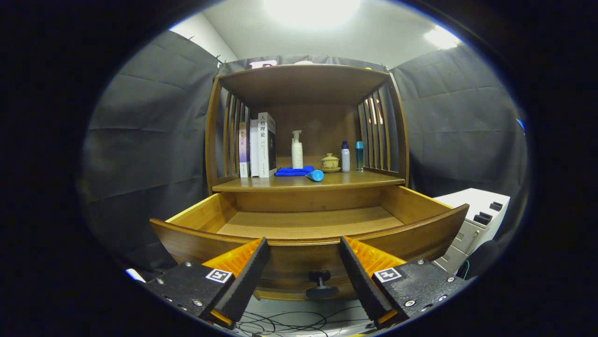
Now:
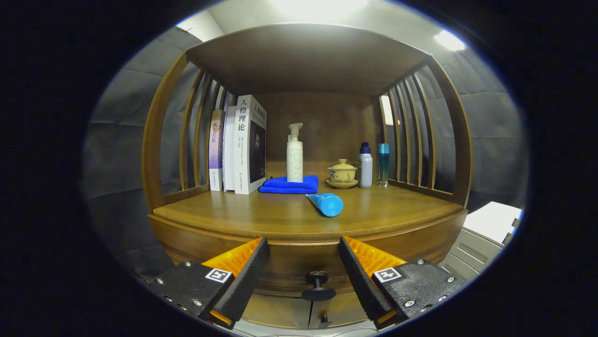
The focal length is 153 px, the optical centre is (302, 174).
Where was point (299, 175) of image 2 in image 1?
[300, 165]
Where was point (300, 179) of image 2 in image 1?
[301, 167]
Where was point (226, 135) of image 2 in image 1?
[252, 140]
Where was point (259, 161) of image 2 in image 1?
[272, 156]
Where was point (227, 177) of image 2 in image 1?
[253, 167]
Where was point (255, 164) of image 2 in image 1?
[271, 159]
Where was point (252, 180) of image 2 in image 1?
[270, 169]
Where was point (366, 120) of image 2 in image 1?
[348, 122]
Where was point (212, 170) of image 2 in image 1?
[242, 163]
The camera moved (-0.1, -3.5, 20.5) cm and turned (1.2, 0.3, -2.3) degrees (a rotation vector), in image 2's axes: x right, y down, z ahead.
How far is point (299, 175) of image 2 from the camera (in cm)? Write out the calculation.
In image 1: (300, 165)
Lens distortion: small
With the camera's turn undone = (300, 165) rotated by (-1.2, -0.3, 2.3) degrees = (299, 168)
Shift in y = 168 - 175 = -7 px, too small to triangulate
Depth by eye ≈ 39.7 cm
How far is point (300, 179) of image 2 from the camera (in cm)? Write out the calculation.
In image 1: (301, 167)
Lens distortion: small
With the camera's turn undone = (301, 167) rotated by (-1.2, -0.3, 2.3) degrees = (300, 170)
Shift in y = 170 - 179 = -9 px, too small to triangulate
Depth by eye ≈ 39.7 cm
